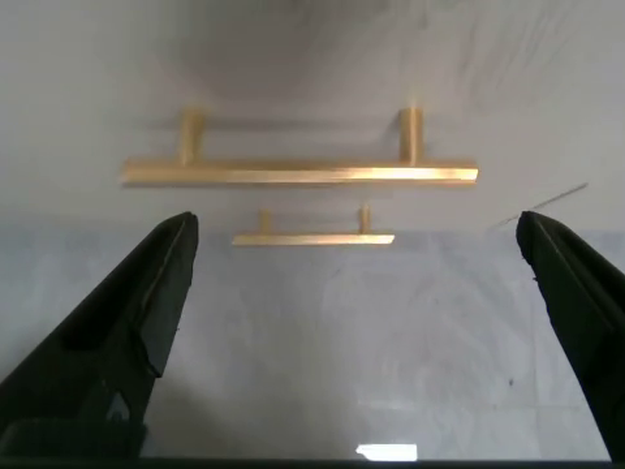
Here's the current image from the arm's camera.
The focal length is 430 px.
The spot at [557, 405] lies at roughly 59 cm from the camera.
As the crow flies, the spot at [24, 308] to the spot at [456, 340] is 62 cm.
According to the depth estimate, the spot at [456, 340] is 60 cm from the camera.
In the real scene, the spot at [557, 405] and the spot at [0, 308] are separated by 81 cm, point to point.
